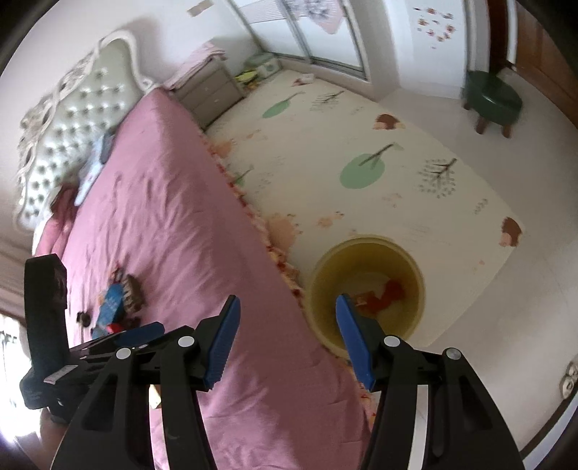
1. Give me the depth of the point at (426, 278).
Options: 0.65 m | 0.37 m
0.65 m
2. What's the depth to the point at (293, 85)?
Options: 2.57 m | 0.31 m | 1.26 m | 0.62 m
1.26 m
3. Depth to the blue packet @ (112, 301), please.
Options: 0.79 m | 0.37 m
0.37 m
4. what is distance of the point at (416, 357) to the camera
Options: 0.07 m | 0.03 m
0.07 m
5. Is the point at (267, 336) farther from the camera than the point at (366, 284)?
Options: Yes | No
No
